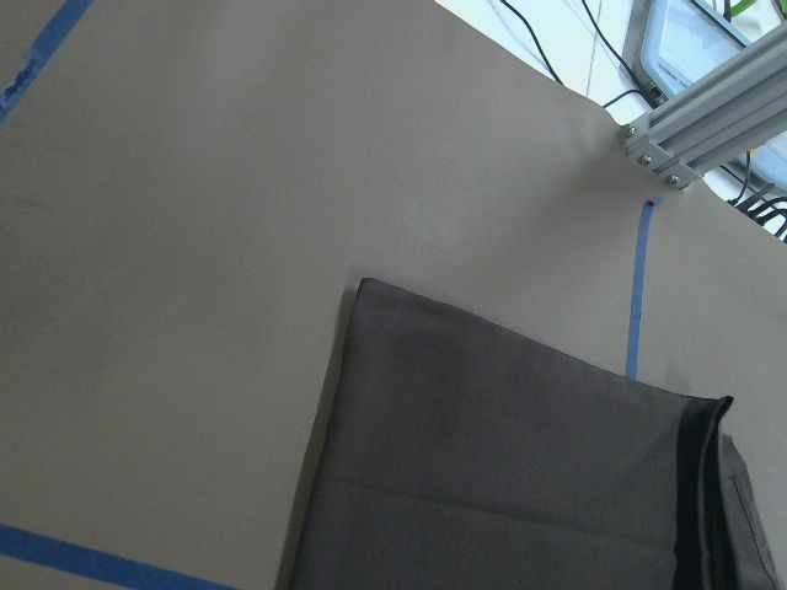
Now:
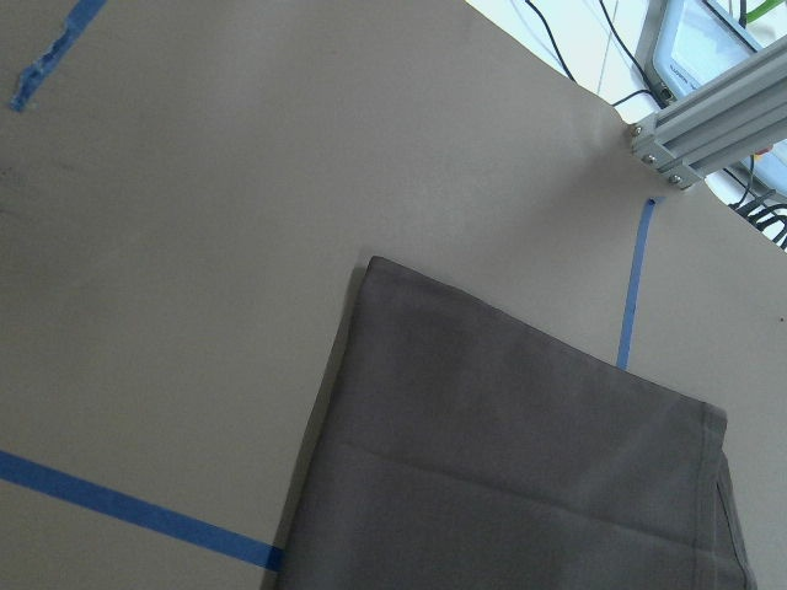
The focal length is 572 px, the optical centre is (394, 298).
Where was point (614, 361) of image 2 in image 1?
[622, 371]
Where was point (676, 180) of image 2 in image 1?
[674, 179]
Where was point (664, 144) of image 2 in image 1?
[659, 144]
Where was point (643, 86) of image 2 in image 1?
[632, 86]
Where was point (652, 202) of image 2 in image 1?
[650, 203]
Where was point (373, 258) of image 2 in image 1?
[363, 280]
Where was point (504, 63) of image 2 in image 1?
[490, 70]
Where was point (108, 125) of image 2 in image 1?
[77, 158]
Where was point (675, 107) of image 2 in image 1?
[667, 106]
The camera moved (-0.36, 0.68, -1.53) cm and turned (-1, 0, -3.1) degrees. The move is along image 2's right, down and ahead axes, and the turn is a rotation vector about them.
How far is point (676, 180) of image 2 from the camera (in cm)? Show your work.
In image 1: (674, 179)
Lens distortion: small
With the camera's turn undone = (674, 179) rotated by (1, 0, 3.1) degrees = (681, 184)
Shift in x = 681 - 676 = 5 px, too small to triangulate
Depth ≈ 48.1 cm
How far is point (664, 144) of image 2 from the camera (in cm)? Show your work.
In image 1: (659, 144)
Lens distortion: small
With the camera's turn undone = (659, 144) rotated by (1, 0, 3.1) degrees = (668, 148)
Shift in x = 668 - 664 = 4 px, too small to triangulate
Depth ≈ 45.9 cm
